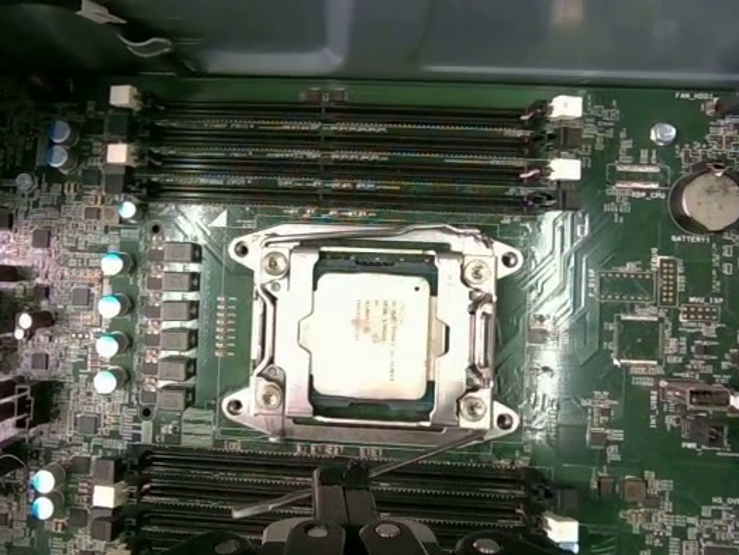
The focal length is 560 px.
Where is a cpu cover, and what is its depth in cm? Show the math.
Position in the image: (368, 242)
Edges: (250, 330), (495, 339)
Apparent size = √((495 − 250)² + (339 − 330)²) = 245 px
Actual size ≈ 8.4 cm
Depth = focal length × actual size / apparent size = 560 × 8.4 / 245 = 19.2 cm
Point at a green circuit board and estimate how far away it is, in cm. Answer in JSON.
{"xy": [639, 261], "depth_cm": 19.3}
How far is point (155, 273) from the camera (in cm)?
20.2
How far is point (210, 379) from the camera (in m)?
0.199
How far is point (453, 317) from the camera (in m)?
0.188
